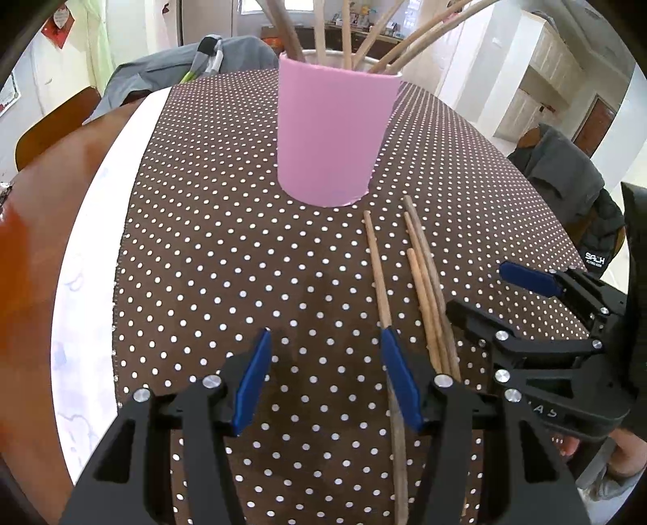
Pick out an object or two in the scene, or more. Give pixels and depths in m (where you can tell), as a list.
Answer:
- pink cup (334,133): 0.134 m
- round wooden table (24,259)
- brown dotted tablecloth (210,250): 0.155 m

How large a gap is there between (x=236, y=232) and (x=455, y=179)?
240 millimetres

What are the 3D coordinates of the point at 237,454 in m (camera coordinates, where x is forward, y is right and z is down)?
(0.097, -0.046, 0.095)

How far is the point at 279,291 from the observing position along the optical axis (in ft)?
0.484

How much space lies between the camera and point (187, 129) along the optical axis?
0.236 m

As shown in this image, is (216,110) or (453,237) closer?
(453,237)

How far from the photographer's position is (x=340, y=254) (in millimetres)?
168

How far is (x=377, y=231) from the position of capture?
0.599 ft

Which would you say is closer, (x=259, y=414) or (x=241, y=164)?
(x=259, y=414)

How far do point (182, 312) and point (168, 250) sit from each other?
51 mm

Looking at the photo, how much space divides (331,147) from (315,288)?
0.090 m

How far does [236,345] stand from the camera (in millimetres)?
128

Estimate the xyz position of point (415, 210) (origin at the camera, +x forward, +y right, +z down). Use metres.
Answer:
(0.200, 0.077, -0.052)

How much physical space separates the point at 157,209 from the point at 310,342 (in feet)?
0.534

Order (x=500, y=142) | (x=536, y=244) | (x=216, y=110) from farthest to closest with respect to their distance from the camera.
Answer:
(x=500, y=142) > (x=216, y=110) > (x=536, y=244)

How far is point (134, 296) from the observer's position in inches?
5.09

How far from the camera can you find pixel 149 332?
12.1 cm

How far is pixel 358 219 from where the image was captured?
0.612 ft
